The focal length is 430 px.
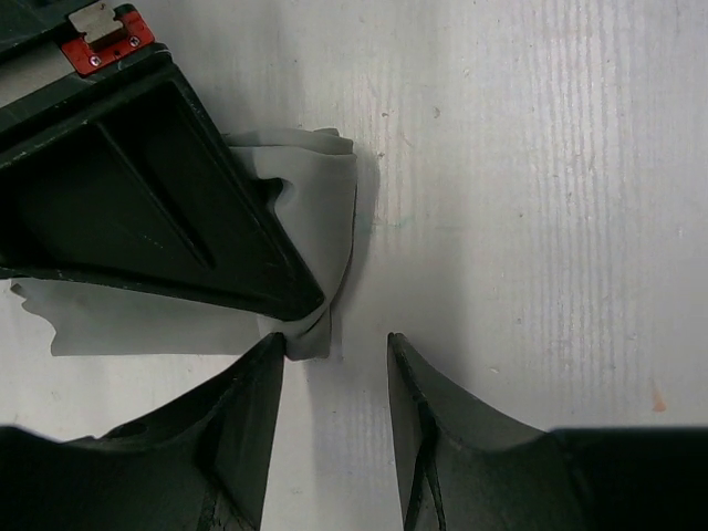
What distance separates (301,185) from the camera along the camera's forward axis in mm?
135

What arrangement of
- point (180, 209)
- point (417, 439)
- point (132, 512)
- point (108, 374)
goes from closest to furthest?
point (132, 512), point (417, 439), point (180, 209), point (108, 374)

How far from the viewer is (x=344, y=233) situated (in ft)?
0.494

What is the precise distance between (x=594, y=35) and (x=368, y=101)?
0.073 meters

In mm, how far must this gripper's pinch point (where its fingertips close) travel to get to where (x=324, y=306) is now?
12

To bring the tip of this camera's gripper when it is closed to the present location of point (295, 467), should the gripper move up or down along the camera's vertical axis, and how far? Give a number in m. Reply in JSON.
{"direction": "down", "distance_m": 0.056}

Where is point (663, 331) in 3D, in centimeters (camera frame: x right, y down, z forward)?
(9.6, 2.0, 13.6)

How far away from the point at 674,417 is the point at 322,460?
0.408ft

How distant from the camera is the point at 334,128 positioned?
0.154 m

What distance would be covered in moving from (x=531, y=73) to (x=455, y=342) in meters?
0.092

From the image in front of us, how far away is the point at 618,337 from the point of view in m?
0.139

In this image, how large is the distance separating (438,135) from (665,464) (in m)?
0.128

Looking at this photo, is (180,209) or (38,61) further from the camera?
(180,209)

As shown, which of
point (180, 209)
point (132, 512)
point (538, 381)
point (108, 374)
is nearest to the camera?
point (132, 512)

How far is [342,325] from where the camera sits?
0.162m

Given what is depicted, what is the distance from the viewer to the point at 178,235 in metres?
0.122

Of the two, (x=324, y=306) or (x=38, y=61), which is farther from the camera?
(x=324, y=306)

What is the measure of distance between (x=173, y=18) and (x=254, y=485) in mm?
168

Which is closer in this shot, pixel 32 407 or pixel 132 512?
pixel 132 512

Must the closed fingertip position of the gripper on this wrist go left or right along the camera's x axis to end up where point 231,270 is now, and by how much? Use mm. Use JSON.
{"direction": "left", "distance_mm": 31}

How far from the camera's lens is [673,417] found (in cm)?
13.8

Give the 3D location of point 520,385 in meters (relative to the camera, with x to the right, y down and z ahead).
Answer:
(0.055, 0.040, 0.149)

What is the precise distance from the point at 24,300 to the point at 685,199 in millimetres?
267

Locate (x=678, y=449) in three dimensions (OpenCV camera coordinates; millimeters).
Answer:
(25, 14, 33)

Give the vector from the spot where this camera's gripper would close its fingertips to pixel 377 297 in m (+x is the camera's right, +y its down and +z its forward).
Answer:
(0.014, -0.014, 0.009)

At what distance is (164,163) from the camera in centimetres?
11.7

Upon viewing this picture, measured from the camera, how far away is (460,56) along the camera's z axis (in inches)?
5.56
